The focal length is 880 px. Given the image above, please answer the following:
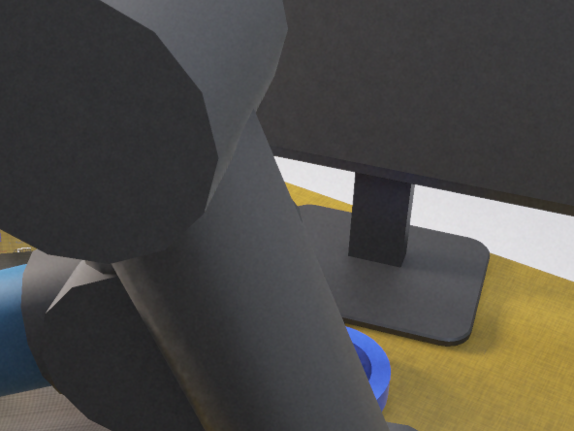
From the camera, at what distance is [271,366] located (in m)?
0.38

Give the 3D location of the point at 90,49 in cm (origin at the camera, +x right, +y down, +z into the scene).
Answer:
(-6.2, -5.2, 28.4)

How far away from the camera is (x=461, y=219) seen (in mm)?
2369

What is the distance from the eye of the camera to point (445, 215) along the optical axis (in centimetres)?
238.6

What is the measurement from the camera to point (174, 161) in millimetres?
301

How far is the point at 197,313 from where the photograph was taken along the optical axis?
361mm

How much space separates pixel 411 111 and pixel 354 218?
0.461 feet

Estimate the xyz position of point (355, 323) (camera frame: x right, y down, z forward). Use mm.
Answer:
(63, 100, 816)

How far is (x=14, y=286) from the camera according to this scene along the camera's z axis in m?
0.46

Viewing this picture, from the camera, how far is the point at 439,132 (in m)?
0.77

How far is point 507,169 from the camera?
77.0 centimetres
